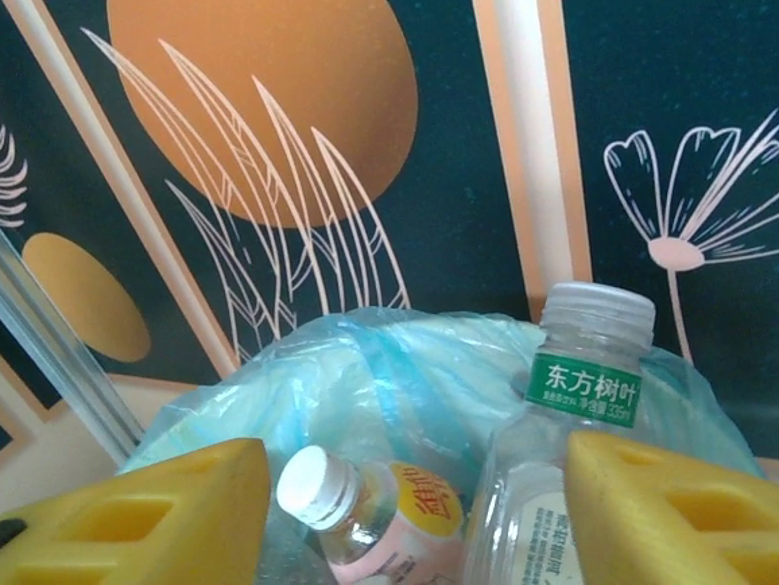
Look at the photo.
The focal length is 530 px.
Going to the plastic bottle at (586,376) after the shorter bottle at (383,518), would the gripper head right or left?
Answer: right
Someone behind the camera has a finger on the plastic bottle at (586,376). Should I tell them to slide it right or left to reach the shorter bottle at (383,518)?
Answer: left
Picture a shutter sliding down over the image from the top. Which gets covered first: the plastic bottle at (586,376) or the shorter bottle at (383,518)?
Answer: the plastic bottle
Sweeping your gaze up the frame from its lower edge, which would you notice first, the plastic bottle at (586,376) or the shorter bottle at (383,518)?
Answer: the shorter bottle
